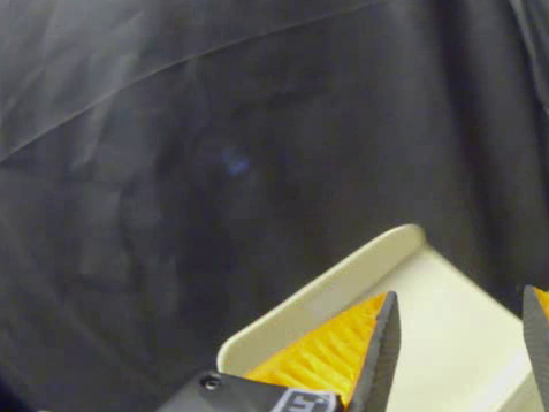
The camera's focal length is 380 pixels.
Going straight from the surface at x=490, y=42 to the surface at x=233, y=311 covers 705 mm.
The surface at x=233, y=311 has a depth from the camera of 547 mm.
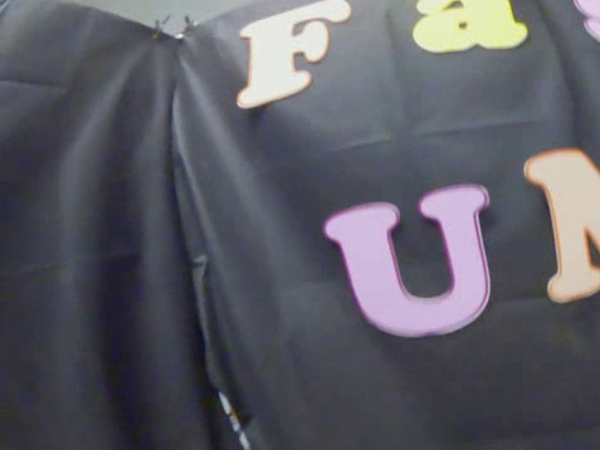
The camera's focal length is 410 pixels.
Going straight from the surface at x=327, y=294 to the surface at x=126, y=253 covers 425 mm.
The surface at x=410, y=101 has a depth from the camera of 794 mm.
